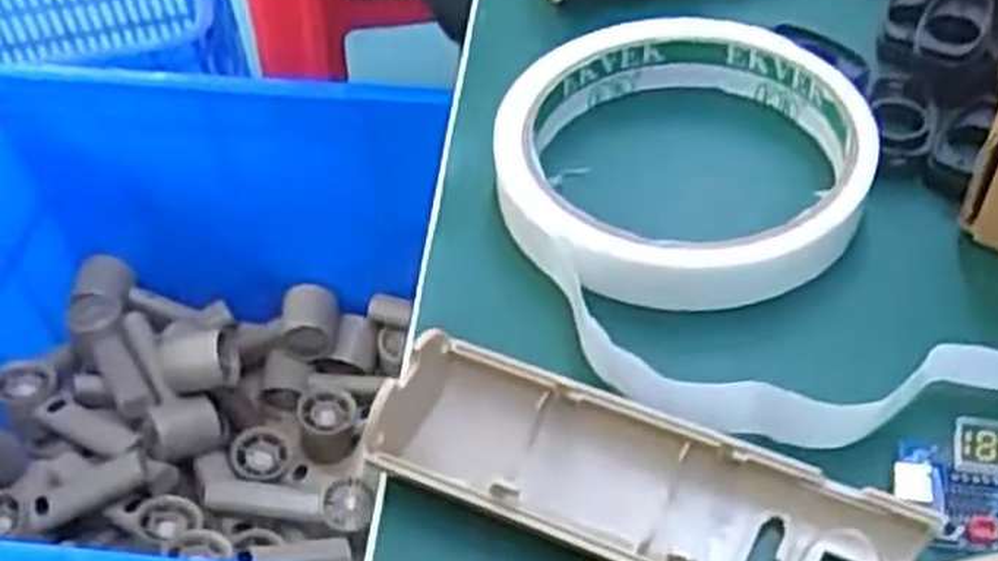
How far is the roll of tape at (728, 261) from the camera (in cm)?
26.1
